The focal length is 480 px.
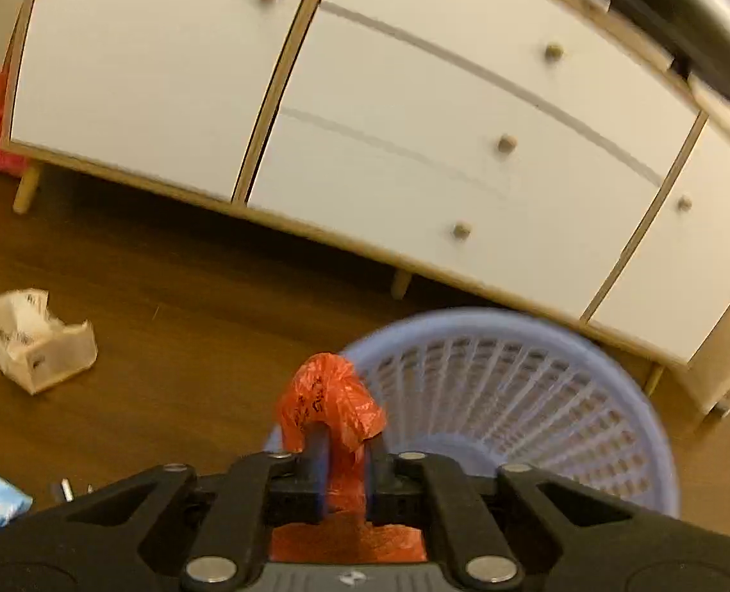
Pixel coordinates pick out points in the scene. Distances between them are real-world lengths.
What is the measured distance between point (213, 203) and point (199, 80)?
0.174 metres

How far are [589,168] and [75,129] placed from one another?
2.409 feet

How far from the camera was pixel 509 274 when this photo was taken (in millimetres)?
730

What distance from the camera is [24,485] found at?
0.309 meters

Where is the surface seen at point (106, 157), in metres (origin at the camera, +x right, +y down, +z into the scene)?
(-0.350, -0.195, 0.568)

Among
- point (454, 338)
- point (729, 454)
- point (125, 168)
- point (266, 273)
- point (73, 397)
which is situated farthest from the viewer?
point (729, 454)

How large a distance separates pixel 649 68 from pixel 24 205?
3.207ft

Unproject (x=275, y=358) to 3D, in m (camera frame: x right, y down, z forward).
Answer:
(-0.114, 0.078, 0.597)

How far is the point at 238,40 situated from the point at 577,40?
0.443m

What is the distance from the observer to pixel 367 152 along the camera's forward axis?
2.001 feet

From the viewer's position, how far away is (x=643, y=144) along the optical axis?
0.624 meters

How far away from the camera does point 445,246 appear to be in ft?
2.281

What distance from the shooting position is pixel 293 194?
631mm

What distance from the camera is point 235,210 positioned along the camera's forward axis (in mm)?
636

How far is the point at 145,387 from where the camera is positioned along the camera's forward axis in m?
0.466

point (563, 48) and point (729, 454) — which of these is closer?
point (563, 48)

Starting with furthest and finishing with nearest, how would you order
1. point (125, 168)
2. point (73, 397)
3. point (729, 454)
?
point (729, 454) → point (125, 168) → point (73, 397)

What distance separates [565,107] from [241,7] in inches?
17.51

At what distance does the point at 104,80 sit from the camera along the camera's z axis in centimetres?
51.2

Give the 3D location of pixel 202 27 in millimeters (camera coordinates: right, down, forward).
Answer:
(-195, -333, 496)

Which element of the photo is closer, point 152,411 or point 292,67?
point 152,411

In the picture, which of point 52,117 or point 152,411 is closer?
point 152,411

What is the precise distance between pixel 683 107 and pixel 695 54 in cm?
17.2
